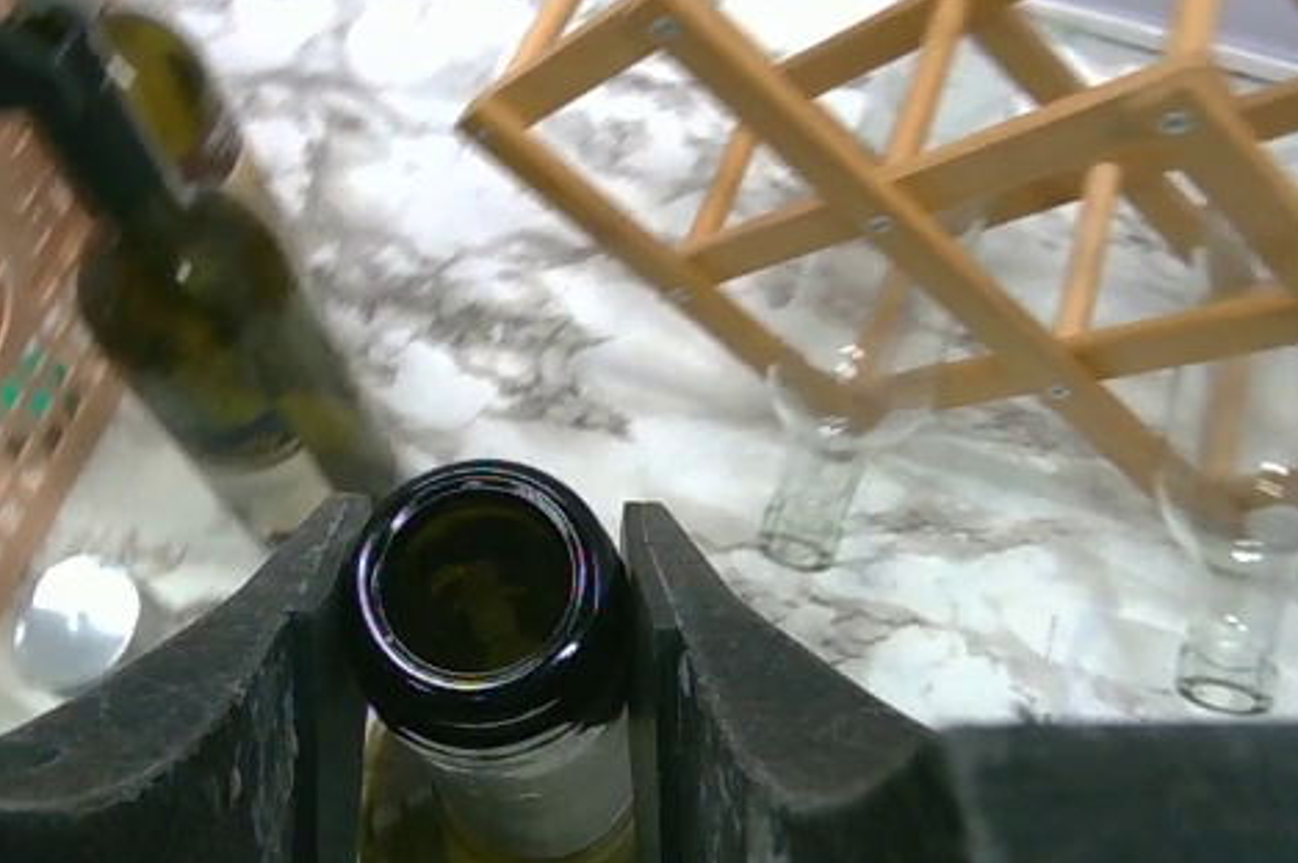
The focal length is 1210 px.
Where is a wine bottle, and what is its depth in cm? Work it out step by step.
Position in the image: (195, 311)
Edges: (94, 339), (257, 215)
Size in pixels = sqrt((257 - 94)^2 + (339 - 215)^2) = 205 px
Physical size ≈ 6.6 cm
Depth = focal length * physical size / size in pixels = 1210 * 6.6 / 205 = 39.0 cm
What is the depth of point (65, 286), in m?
0.557
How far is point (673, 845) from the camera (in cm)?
9.3
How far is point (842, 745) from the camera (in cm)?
7.5
